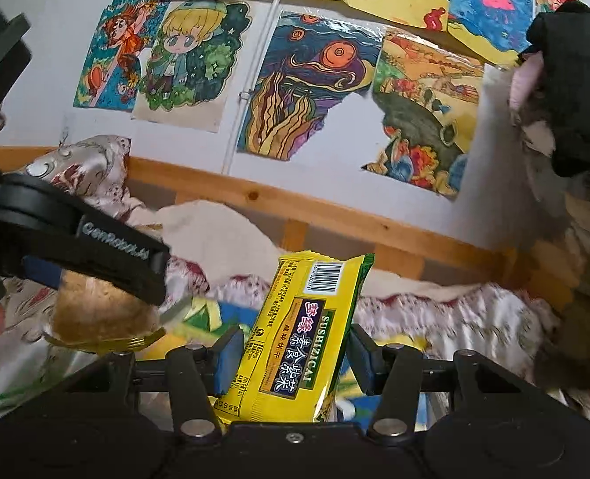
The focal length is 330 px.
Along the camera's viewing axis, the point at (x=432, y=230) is 0.723 m out.
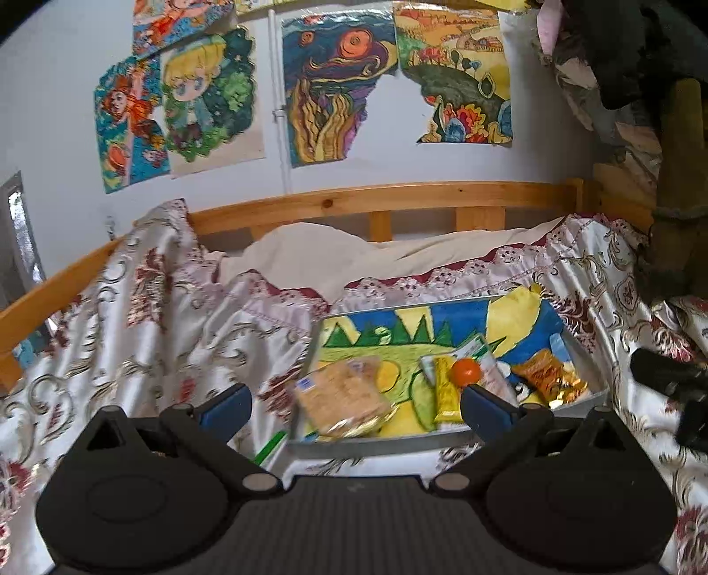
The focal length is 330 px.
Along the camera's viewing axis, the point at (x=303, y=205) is 0.674 m out.
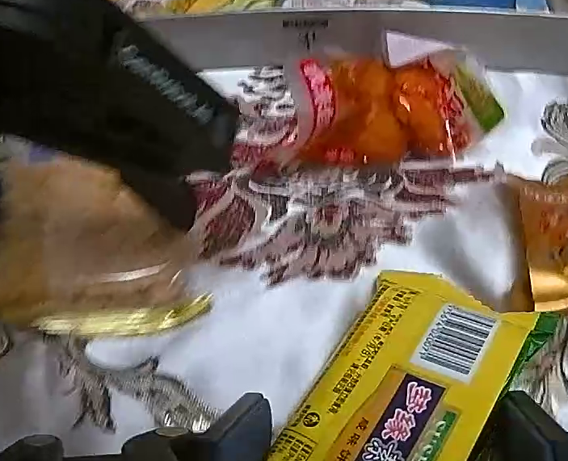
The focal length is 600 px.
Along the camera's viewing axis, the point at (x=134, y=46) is 0.125 m out.
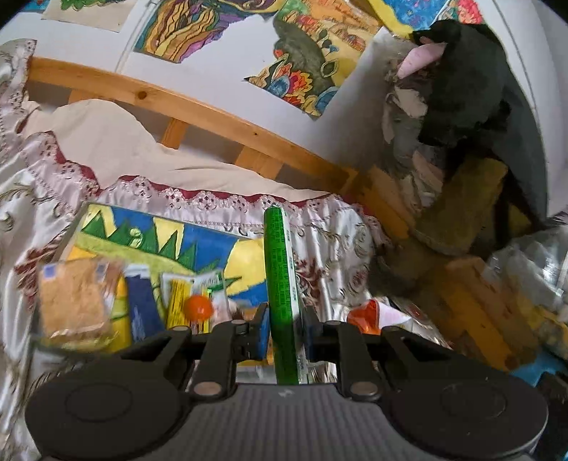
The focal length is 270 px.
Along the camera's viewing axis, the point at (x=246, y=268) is 0.455 m out.
